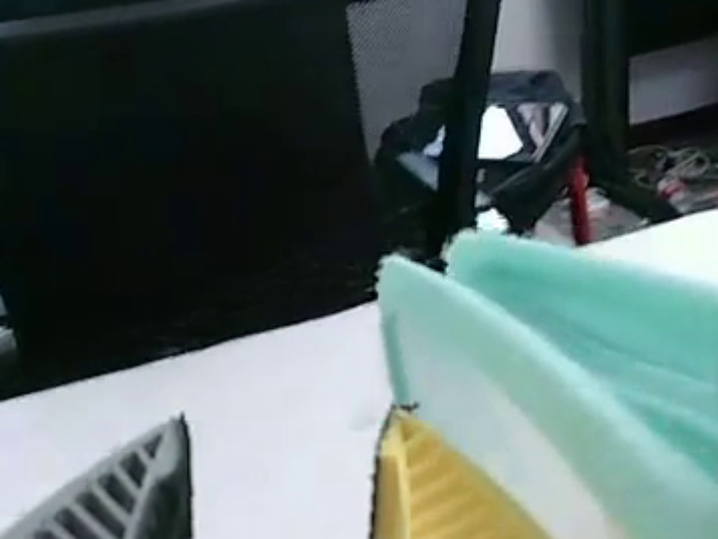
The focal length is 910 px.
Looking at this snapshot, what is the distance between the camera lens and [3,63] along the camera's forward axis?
0.56m

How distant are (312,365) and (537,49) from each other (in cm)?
197.2

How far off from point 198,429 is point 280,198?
11.95 inches

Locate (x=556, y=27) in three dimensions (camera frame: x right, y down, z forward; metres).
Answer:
(0.477, -0.592, 2.319)

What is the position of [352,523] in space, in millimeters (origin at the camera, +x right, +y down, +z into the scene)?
(-3, 108, 386)

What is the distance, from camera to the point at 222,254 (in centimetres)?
73.8

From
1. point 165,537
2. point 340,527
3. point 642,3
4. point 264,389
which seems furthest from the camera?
point 642,3

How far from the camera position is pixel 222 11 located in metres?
0.59

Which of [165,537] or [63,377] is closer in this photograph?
[165,537]

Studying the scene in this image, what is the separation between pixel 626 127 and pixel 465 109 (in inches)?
61.19

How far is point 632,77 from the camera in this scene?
7.624ft

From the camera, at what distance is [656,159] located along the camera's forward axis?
7.684ft

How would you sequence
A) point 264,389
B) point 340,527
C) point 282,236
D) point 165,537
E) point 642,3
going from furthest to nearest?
1. point 642,3
2. point 282,236
3. point 264,389
4. point 340,527
5. point 165,537

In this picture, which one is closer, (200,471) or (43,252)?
(200,471)

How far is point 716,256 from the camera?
551 mm

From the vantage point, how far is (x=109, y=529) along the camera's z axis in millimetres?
102

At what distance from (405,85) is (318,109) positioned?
74 millimetres

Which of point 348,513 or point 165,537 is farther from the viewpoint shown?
point 348,513

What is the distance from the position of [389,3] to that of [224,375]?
0.30 meters

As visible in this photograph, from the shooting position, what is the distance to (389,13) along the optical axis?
25.88 inches

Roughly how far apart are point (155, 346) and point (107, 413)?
11.63 inches

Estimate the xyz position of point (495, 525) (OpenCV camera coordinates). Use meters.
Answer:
(0.016, 0.030, 0.110)

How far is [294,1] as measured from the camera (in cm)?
61.1
